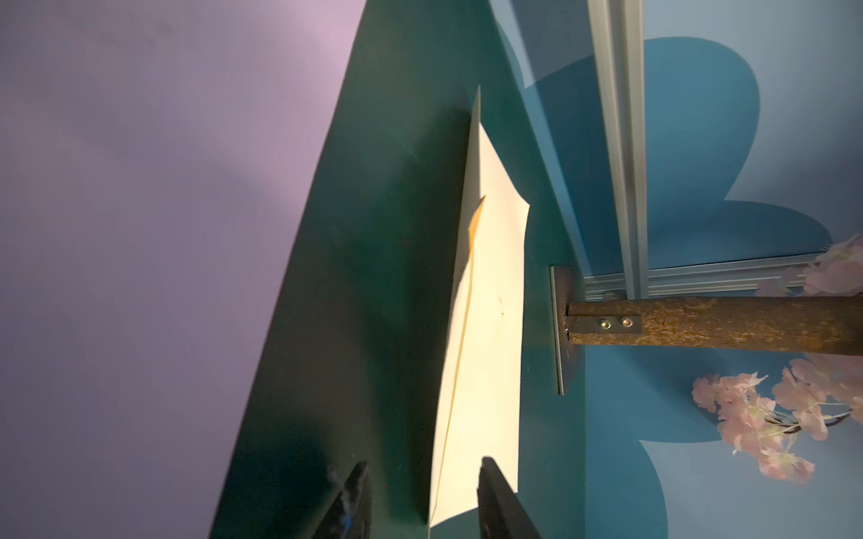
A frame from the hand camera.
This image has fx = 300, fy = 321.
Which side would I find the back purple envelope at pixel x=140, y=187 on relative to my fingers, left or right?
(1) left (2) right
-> 1
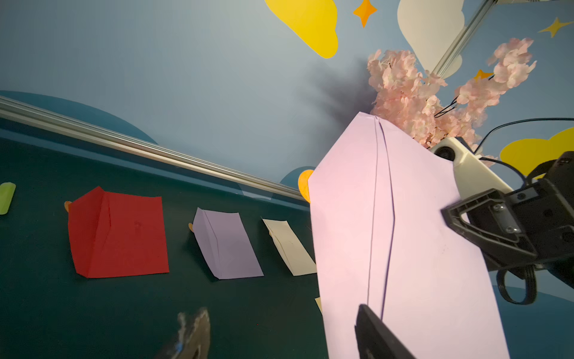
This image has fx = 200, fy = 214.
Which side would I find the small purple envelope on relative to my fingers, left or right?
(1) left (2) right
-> 1
